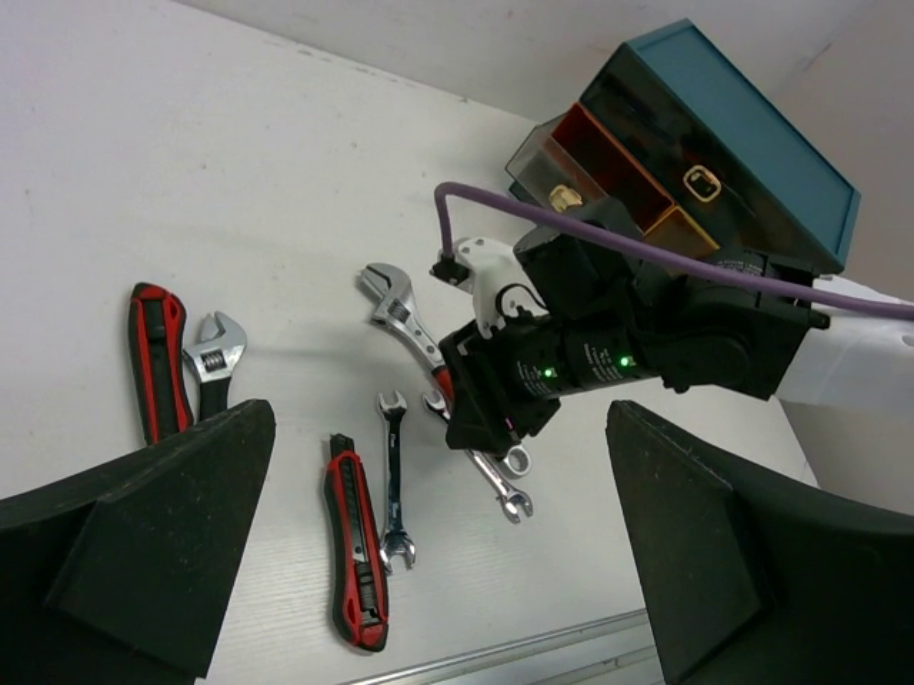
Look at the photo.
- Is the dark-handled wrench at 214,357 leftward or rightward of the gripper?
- left
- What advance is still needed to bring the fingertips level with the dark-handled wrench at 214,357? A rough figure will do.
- approximately 7 inches
